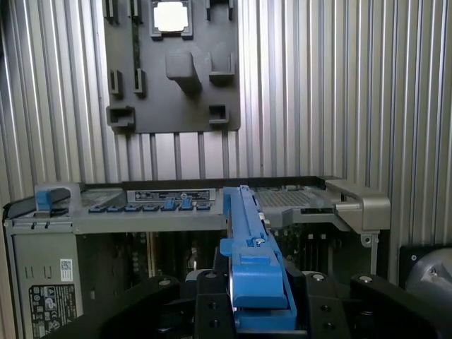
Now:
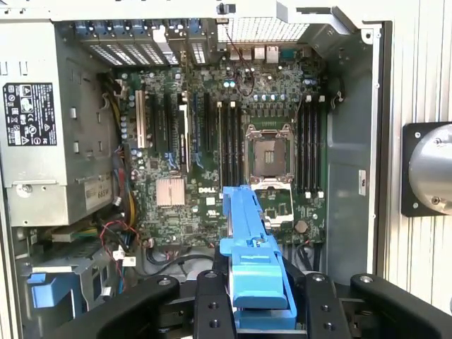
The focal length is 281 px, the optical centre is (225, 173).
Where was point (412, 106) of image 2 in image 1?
[409, 230]
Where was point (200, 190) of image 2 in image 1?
hidden
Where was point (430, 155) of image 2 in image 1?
[426, 284]
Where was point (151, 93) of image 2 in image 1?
hidden
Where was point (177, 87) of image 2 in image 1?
hidden
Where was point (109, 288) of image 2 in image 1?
out of view
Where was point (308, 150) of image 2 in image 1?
hidden
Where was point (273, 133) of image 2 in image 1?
hidden
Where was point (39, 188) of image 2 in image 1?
out of view
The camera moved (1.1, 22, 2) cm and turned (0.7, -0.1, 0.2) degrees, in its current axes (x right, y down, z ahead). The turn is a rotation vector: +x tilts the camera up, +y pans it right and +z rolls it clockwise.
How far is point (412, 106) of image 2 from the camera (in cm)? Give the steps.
In image 1: (409, 230)
Lens distortion: small
Corrected for the turn = (409, 230) rotated by (-0.7, 0.1, -0.2) degrees = (410, 233)
Parallax in y = 233 - 106 = 127 px
Pixels from centre = 233 - 173 = 60 px
Depth = (focal length · move down - pixels from centre · move ahead) / parallax = (281 · 22 - 60 · 2) / 127 = (6182 - 120) / 127 = 6062 / 127 = 47.7 cm
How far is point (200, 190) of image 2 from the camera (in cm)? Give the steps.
In image 1: hidden, so can't triangulate
Depth ≈ 45.1 cm
